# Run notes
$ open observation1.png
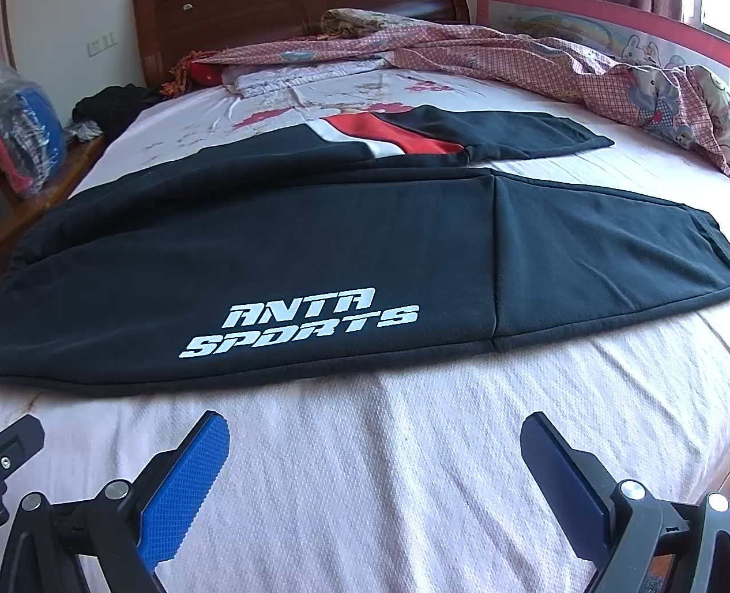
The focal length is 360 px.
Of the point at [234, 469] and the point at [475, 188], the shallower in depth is the point at [234, 469].
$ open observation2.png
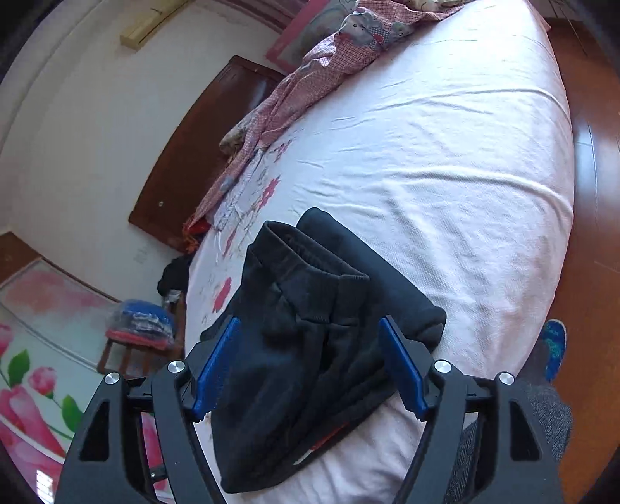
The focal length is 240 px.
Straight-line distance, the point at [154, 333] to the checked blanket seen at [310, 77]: 149.5 cm.
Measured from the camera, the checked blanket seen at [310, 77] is 66.6 cm away.
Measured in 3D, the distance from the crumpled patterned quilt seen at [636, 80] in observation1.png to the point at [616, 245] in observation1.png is 55.8 cm.
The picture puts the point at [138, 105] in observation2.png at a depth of 133.6 cm.
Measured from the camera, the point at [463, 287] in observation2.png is 16.7 cm away.
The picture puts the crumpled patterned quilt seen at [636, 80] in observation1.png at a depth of 45.9 cm.
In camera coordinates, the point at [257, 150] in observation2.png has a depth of 105.9 cm.
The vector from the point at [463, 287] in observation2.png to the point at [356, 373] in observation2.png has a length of 11.1 cm.
